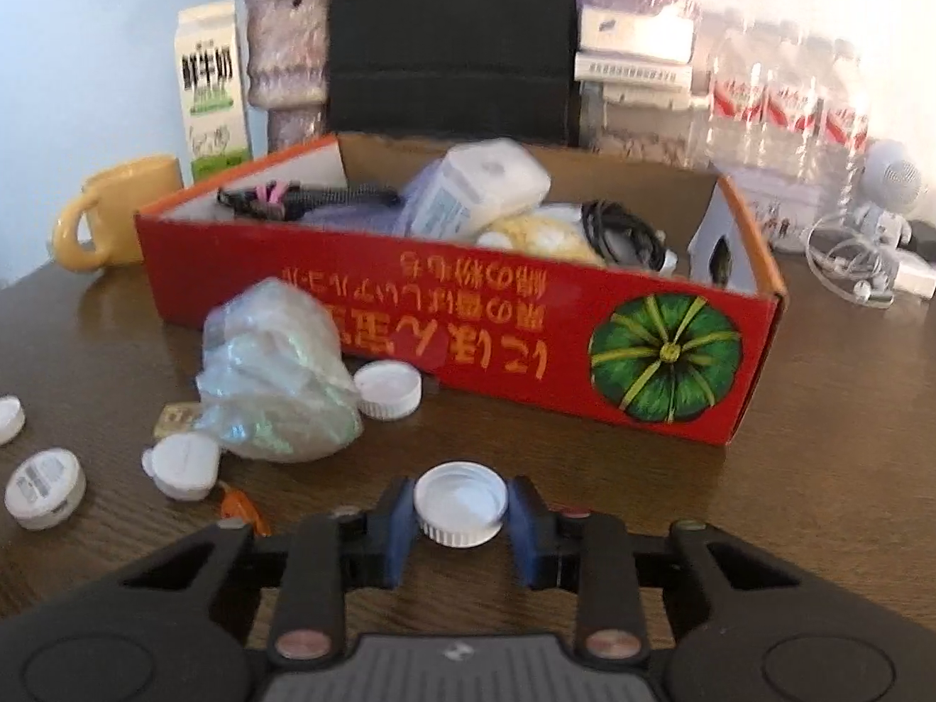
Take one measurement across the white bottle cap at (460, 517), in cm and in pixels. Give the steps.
Actual size ≈ 2.6 cm
Opposite edges: (460, 461), (460, 549)
Apparent size = 549 − 461 = 88 px
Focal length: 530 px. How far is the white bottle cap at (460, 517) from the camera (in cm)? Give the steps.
Distance from the camera = focal length × actual size ÷ apparent size = 530 × 2.6 ÷ 88 = 15.7 cm
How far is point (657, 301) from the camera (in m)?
0.179
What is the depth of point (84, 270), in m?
0.352
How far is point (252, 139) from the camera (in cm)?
59.6
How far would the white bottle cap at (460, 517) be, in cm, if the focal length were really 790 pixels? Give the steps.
Distance from the camera = focal length × actual size ÷ apparent size = 790 × 2.6 ÷ 88 = 23.3 cm
